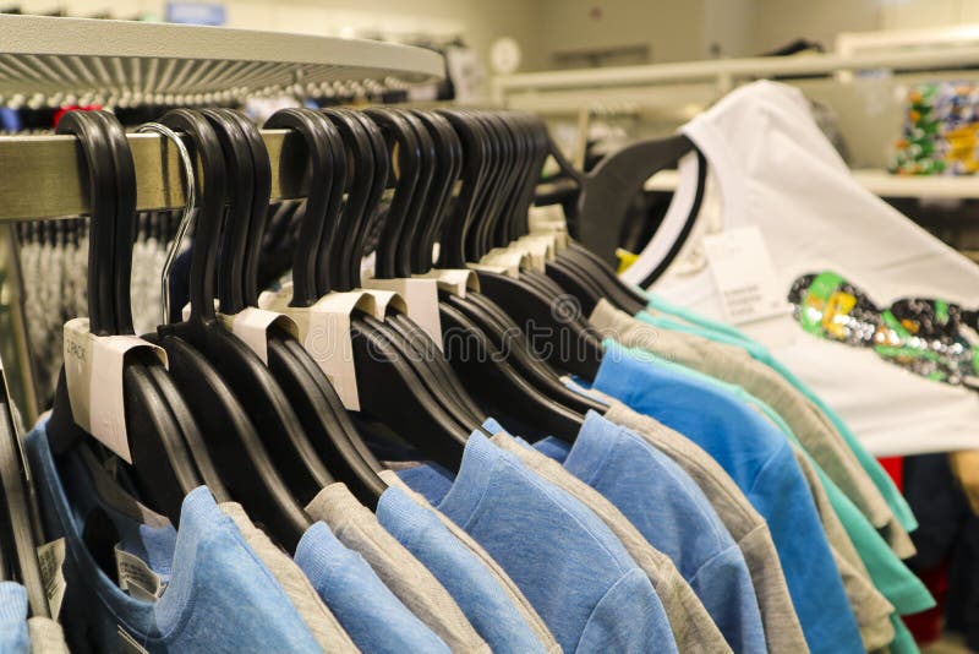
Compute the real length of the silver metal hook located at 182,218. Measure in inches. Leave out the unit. 3
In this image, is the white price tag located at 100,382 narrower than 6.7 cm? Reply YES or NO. YES
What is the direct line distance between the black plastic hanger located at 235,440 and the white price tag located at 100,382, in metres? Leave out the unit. 0.07
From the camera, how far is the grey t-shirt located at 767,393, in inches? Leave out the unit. 27
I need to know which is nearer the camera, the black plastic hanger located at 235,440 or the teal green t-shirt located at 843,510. black plastic hanger
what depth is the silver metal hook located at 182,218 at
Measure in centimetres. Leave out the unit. 49
